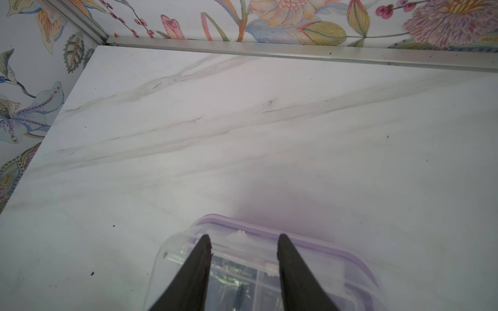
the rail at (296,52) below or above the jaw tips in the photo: above
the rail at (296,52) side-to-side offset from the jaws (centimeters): right 9.5
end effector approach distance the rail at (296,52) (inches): 10.4
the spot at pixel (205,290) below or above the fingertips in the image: below
